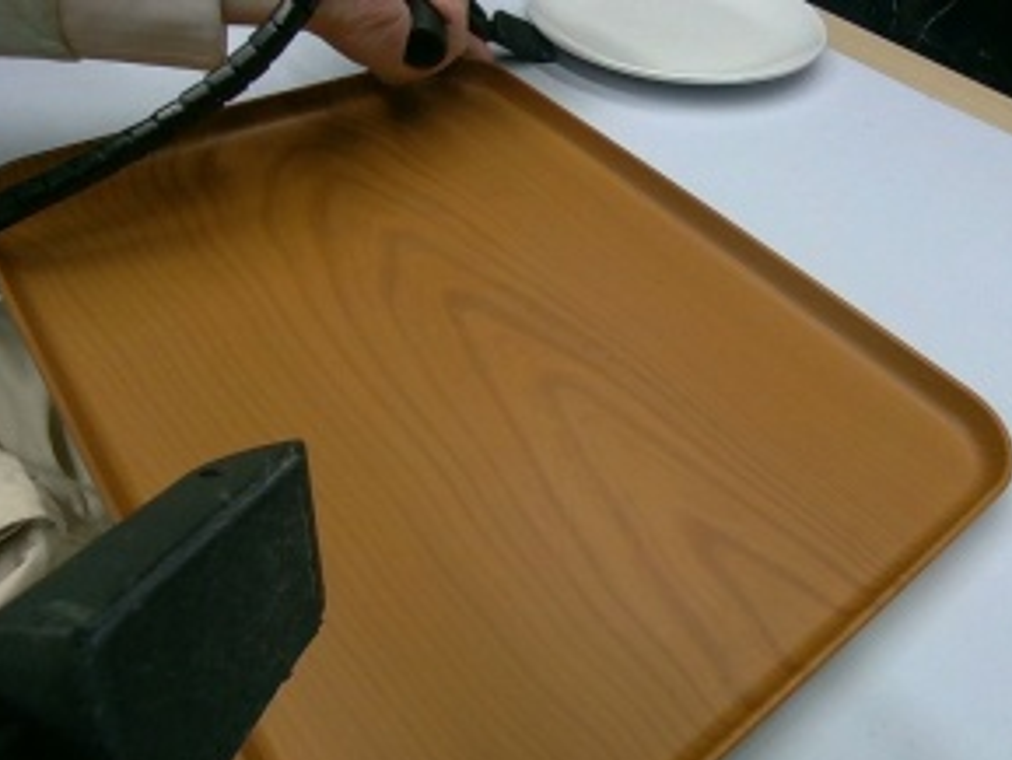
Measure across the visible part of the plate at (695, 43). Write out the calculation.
Physical span ≈ 17.4 cm
Opposite edges: (558, 42), (824, 42)
Span in pixels = 824 − 558 = 266 px
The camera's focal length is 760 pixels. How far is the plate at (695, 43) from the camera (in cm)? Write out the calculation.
Distance = focal length × physical span / span in pixels = 760 × 17.4 / 266 = 49.7 cm
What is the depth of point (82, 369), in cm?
27.6
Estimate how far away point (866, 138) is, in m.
0.444
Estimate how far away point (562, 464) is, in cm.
26.4
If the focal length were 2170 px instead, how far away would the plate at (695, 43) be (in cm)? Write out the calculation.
Distance = focal length × physical span / span in pixels = 2170 × 17.4 / 266 = 141.9 cm
